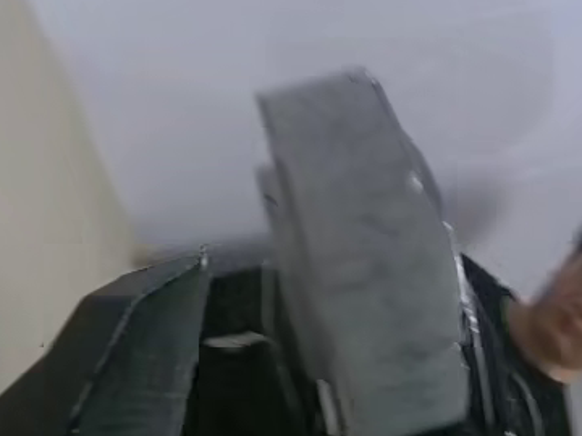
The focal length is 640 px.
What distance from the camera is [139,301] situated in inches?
3.07

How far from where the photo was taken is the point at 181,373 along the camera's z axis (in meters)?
0.09

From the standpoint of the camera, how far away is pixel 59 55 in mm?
693

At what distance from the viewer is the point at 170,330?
0.09m

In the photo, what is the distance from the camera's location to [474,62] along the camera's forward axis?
0.77 metres

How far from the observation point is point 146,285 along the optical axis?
84mm

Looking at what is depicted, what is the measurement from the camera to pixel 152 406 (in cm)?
7.9

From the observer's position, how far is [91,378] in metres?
0.07

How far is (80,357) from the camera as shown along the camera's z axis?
0.227ft
